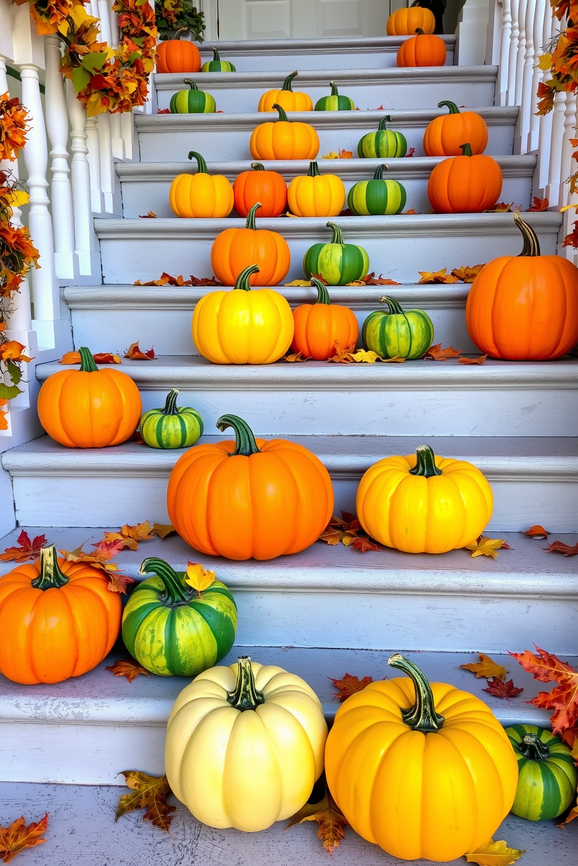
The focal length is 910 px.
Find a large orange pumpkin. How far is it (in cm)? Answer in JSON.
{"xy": [250, 496], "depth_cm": 185.6}
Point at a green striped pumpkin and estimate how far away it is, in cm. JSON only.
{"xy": [178, 623], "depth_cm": 172.8}
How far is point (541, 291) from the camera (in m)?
2.288
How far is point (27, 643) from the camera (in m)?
1.710
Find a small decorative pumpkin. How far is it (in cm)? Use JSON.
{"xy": [245, 745], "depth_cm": 151.5}
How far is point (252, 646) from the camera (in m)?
1.981
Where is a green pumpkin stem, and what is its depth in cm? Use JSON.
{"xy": [422, 698], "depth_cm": 151.4}
